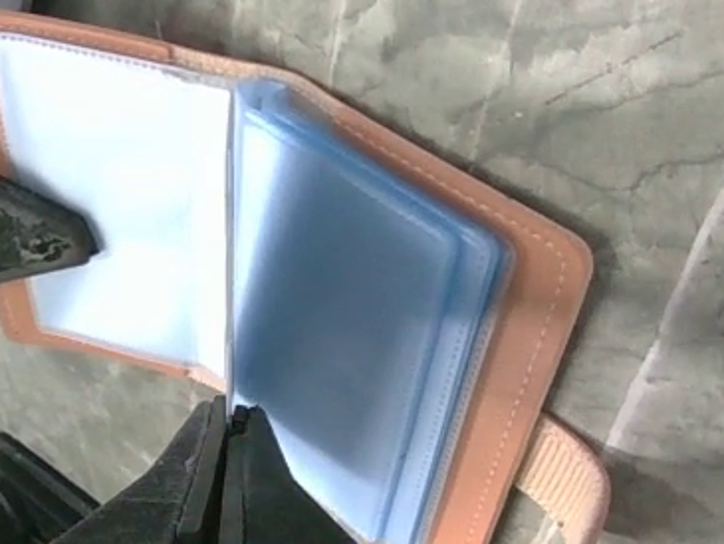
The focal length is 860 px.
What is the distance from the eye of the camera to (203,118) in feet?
0.614

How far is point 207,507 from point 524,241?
8.0 centimetres

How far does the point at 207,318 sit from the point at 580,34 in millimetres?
125

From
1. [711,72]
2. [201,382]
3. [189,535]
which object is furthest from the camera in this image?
[201,382]

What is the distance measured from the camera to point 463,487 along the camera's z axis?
18.1 cm

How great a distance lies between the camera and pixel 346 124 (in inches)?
6.80

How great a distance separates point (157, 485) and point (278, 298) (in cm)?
9.7

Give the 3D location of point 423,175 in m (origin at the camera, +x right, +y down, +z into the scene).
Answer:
(0.011, -0.018, 0.163)

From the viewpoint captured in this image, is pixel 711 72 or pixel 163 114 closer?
pixel 711 72

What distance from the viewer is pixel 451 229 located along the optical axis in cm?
15.5

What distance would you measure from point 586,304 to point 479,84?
42 millimetres

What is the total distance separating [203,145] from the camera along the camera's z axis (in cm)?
19.1

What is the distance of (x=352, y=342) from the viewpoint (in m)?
0.183

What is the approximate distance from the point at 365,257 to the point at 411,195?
0.017 meters

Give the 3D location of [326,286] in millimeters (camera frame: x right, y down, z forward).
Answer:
(-8, 3, 182)

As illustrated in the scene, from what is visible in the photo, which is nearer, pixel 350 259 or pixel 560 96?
pixel 560 96

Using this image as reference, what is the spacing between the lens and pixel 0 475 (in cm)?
46.2

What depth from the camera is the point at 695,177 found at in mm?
131

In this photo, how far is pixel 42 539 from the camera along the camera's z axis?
1.470 ft

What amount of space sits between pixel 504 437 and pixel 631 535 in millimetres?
29

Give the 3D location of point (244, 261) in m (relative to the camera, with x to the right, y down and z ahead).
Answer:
(-0.028, -0.002, 0.199)

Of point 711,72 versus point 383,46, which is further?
point 383,46

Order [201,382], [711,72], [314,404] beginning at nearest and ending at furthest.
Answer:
[711,72]
[314,404]
[201,382]
